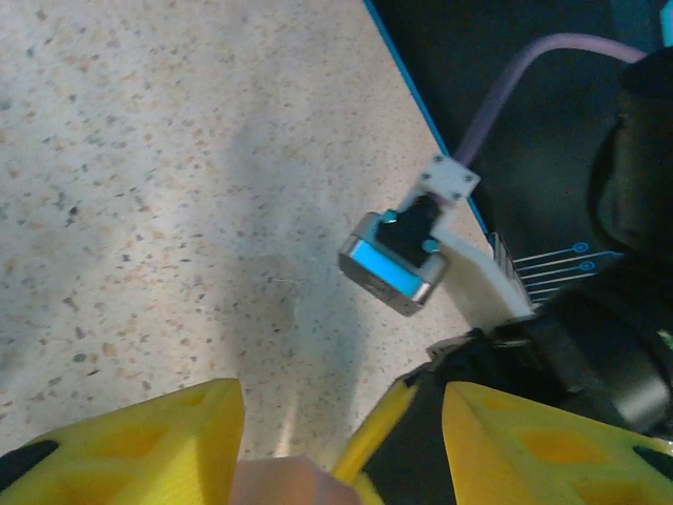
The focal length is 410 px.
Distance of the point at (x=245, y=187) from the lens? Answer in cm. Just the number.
18.4
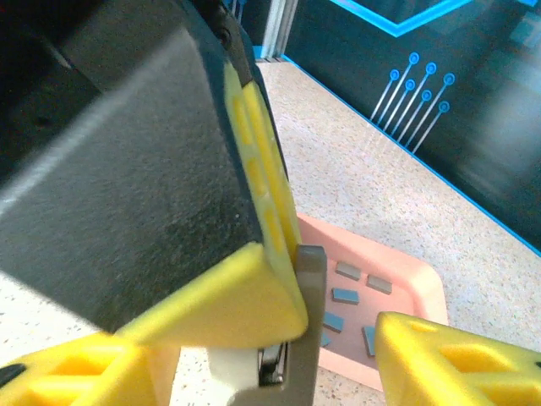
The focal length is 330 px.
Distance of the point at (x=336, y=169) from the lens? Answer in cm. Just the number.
49.3
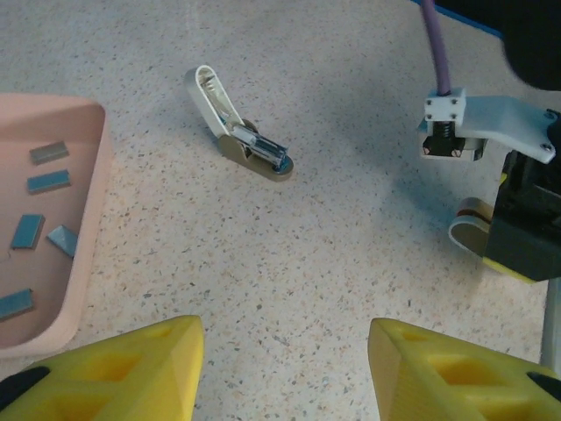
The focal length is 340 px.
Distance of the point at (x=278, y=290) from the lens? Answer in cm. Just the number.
24.1
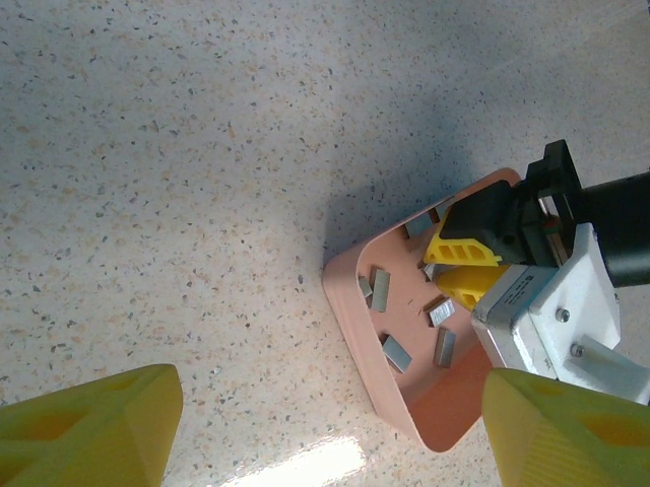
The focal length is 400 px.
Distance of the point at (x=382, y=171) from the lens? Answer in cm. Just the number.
28.0
